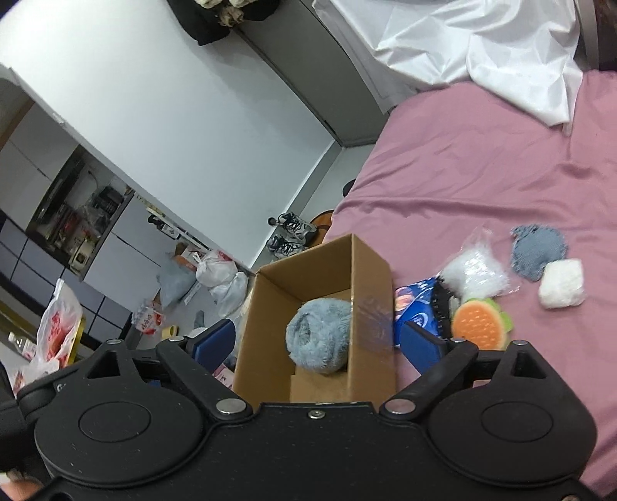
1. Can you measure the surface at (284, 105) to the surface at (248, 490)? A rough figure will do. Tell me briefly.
Roughly 1542 millimeters in a straight line.
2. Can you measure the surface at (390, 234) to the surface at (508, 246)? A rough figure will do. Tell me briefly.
Roughly 162 millimeters in a straight line.
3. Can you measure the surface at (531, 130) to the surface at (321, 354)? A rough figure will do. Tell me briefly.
Roughly 400 millimeters in a straight line.
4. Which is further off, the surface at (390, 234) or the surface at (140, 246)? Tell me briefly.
The farther one is the surface at (140, 246).
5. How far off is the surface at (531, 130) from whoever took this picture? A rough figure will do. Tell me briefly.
Close to 289 millimeters.
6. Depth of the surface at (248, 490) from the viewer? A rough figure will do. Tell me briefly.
About 34 millimeters.
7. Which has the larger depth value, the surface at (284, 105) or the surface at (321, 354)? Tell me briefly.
The surface at (284, 105) is the farther one.
